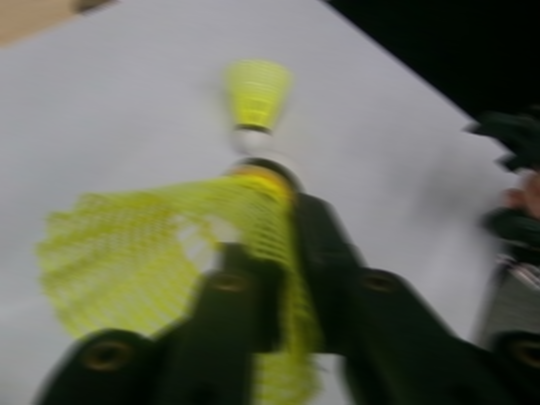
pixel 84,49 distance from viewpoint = 13.3 in
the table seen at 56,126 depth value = 11.6 in
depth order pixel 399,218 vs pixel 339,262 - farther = Pixel 399,218
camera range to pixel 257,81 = 13.1 in
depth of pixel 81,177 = 11.2 in
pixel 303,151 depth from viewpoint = 14.9 in
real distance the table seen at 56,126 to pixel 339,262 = 11.9 in
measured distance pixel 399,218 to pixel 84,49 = 13.9 in
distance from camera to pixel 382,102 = 17.8 in
